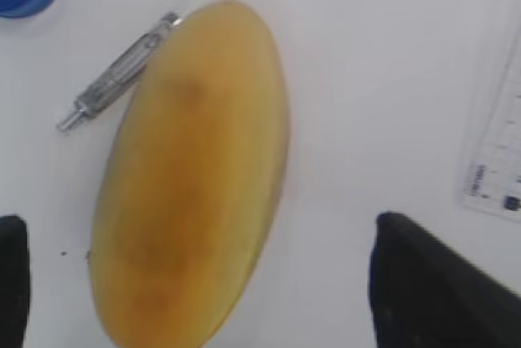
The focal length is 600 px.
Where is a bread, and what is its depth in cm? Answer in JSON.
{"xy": [187, 180], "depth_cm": 18.2}
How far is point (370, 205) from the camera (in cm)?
23.8
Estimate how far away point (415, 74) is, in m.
0.236
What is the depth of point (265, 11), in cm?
24.2
